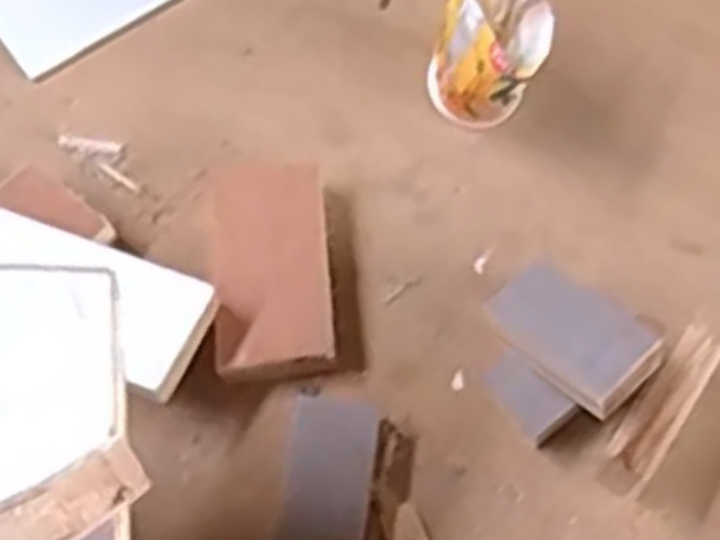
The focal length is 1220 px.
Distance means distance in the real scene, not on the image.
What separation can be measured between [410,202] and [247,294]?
8.0 cm

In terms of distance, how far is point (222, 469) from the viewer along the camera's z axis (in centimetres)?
45.7

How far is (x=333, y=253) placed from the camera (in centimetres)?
49.0

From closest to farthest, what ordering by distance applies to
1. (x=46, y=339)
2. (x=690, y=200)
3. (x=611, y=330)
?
1. (x=46, y=339)
2. (x=611, y=330)
3. (x=690, y=200)

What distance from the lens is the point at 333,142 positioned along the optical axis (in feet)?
1.67

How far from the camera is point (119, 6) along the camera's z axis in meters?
0.53

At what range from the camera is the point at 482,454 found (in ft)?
1.50

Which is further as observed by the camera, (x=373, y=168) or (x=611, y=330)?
(x=373, y=168)

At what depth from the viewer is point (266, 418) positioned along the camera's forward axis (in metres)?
0.46

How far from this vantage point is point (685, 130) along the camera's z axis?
19.88 inches

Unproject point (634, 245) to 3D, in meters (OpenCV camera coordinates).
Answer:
(0.110, -0.010, 0.487)

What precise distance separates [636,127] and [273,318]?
0.17 metres

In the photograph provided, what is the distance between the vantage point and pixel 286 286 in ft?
1.52

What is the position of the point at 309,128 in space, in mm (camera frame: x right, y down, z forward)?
(-21, -59, 511)

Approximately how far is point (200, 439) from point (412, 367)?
3.28 inches

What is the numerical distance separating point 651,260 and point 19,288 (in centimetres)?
25.1

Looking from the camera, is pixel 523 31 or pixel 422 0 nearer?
pixel 523 31

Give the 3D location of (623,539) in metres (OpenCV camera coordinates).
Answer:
(0.096, 0.098, 0.444)

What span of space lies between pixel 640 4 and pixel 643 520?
8.84 inches

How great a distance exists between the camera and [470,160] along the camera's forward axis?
1.651 feet

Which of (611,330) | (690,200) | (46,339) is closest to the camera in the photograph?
(46,339)

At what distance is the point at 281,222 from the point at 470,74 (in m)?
0.09

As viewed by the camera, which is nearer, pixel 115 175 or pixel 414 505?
pixel 414 505
